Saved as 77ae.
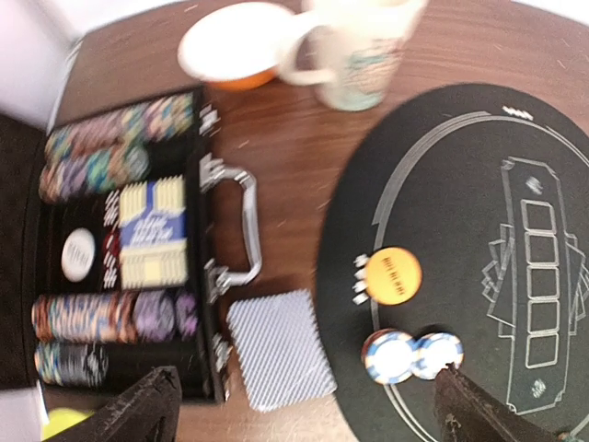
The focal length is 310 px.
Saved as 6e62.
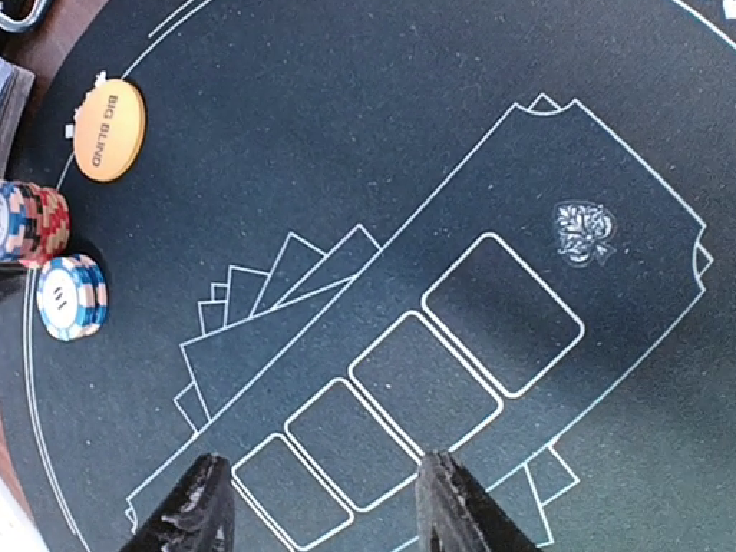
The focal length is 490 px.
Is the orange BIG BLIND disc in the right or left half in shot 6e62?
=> left
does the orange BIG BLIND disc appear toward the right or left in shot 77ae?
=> right
